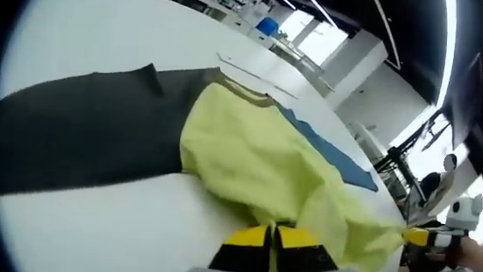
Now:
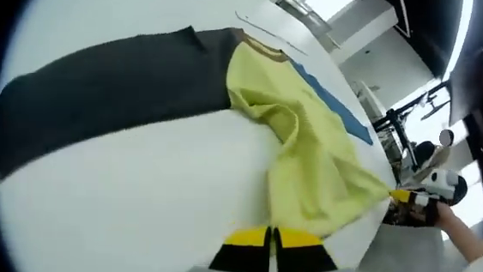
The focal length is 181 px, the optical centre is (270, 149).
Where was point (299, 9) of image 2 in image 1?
[292, 55]
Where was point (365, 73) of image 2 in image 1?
[360, 113]
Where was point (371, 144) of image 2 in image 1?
[375, 190]
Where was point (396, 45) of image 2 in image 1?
[389, 80]
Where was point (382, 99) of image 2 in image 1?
[380, 137]
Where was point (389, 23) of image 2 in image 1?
[379, 58]
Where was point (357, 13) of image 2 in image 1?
[348, 53]
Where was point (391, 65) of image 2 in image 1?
[386, 101]
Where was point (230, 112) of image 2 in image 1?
[181, 175]
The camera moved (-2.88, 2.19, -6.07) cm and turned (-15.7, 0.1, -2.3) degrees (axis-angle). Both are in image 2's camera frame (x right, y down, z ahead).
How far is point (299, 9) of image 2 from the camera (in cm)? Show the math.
In image 1: (292, 55)
Lens distortion: too large to triangulate
Depth: about 231.3 cm
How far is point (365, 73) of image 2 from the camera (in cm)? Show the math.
In image 1: (360, 113)
Lens distortion: too large to triangulate
Depth: about 428.2 cm
